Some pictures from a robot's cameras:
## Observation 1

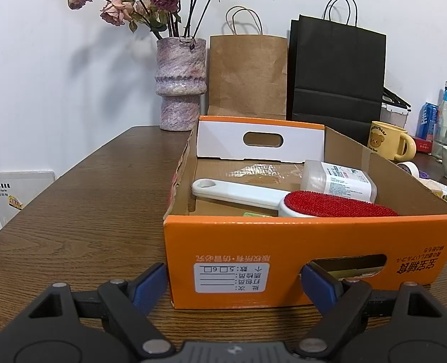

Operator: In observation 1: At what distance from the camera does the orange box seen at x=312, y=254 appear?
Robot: 0.143 metres
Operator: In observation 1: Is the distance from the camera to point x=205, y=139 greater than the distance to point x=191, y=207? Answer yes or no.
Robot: Yes
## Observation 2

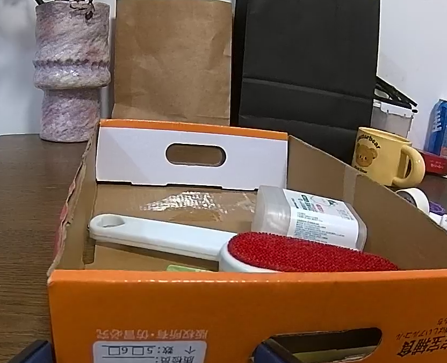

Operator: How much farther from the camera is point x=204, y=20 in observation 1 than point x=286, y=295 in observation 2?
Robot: 0.515 metres
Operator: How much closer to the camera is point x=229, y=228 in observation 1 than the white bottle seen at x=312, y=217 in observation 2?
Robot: 0.157 metres
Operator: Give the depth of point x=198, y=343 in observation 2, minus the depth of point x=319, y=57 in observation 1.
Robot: -0.451 metres
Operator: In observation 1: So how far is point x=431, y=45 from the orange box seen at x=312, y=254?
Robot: 0.979 metres
